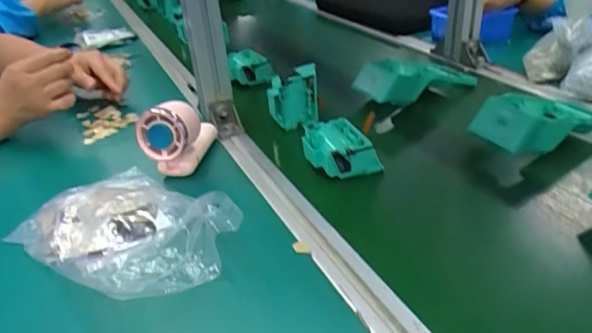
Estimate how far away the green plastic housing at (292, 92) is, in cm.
65.0
